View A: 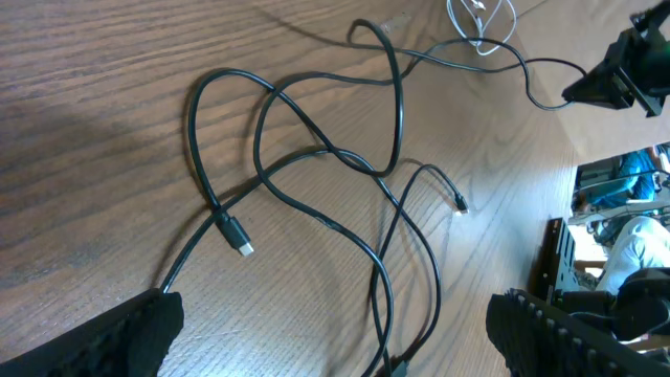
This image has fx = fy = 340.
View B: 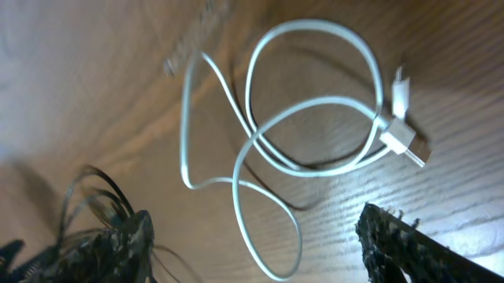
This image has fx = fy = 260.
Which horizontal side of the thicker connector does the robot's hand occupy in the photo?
left
